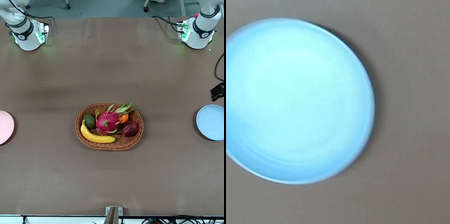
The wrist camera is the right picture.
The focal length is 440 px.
How long would a straight line from the surface at [315, 10] to the pale blue plate located at [287, 100] be?
Answer:
I get 4.5 inches.
Quick one: depth of the pale blue plate located at [287, 100]?
Answer:
Around 21.9 inches.
Depth estimate for the surface at [315, 10], please.
Answer:
21.0 inches or so.
From where this photo was taken, how far away is the surface at [249, 58]?
Answer:
Approximately 21.8 inches.
Depth estimate for the surface at [246, 41], please.
Answer:
21.3 inches from the camera.
